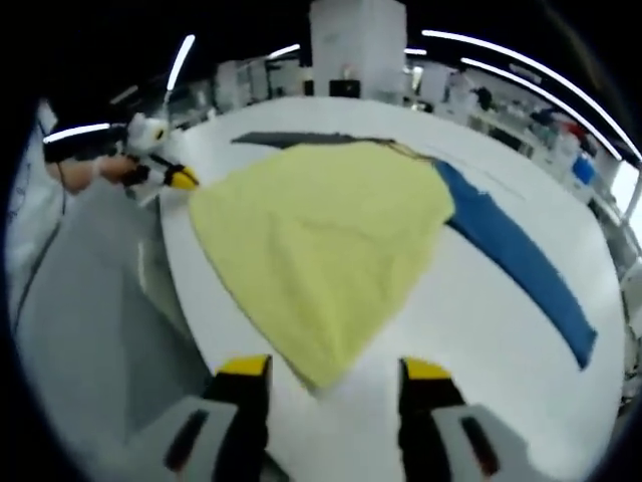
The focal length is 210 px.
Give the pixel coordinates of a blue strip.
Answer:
(521, 261)

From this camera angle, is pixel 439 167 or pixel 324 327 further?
pixel 439 167

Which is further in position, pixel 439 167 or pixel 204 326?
pixel 439 167

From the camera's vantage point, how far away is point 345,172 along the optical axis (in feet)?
1.039

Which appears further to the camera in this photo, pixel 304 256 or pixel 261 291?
pixel 304 256

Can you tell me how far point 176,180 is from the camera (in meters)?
0.274

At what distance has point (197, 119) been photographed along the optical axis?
370.5cm

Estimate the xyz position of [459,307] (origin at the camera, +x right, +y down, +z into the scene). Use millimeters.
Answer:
(119, 44, 164)

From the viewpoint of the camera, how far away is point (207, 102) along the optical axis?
11.903ft

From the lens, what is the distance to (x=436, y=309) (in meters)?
0.165

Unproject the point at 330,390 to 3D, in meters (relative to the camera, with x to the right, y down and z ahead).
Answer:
(0.000, 0.092, 0.128)

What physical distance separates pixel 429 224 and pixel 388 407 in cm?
19.6

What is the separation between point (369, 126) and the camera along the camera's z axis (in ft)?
1.792

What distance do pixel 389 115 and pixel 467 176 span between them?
53.9 cm

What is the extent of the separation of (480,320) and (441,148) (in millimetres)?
474

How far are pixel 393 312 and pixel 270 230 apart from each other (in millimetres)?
160

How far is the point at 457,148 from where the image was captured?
0.454 meters

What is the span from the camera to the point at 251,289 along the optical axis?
0.604ft
